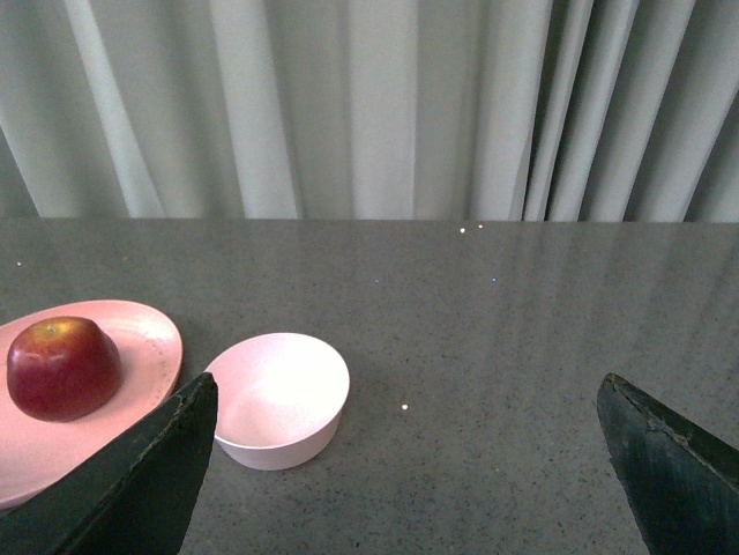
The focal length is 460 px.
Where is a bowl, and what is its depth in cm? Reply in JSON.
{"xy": [283, 382], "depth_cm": 43.1}
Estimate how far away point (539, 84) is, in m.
0.594
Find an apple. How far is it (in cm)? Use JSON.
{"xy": [62, 359], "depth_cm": 36.9}
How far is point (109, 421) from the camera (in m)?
0.389
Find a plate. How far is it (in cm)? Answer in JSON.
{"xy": [39, 451], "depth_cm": 36.3}
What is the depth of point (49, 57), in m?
0.645
